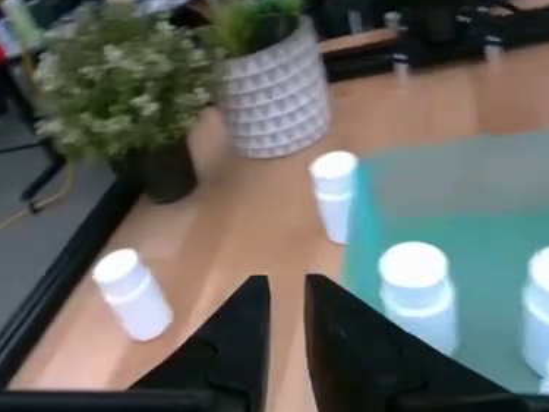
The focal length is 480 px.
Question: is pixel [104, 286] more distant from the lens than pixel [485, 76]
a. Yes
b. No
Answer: b

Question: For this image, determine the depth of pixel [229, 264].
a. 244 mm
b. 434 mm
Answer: b

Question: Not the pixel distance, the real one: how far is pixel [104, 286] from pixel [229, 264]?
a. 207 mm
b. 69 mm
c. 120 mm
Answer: c

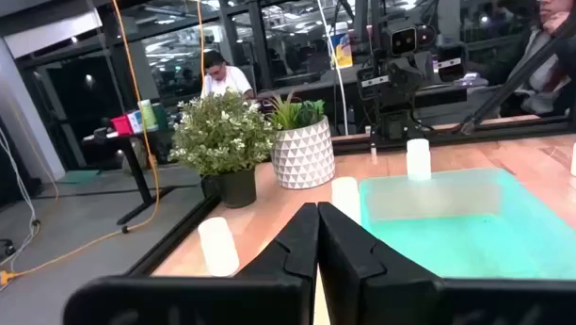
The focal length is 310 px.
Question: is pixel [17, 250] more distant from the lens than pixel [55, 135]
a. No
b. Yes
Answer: a

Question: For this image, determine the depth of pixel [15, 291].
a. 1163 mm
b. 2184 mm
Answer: b

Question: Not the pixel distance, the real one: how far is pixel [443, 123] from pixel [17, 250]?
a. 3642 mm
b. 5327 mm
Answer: a

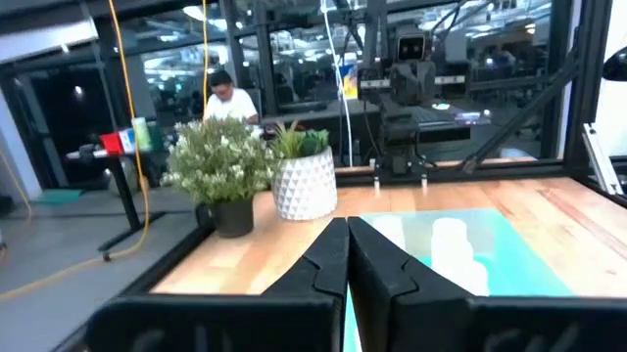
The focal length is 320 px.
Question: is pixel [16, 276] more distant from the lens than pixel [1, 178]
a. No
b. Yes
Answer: a

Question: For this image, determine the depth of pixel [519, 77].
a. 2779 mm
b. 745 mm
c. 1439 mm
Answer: a

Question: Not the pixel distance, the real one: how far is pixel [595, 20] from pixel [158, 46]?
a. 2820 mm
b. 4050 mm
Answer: b

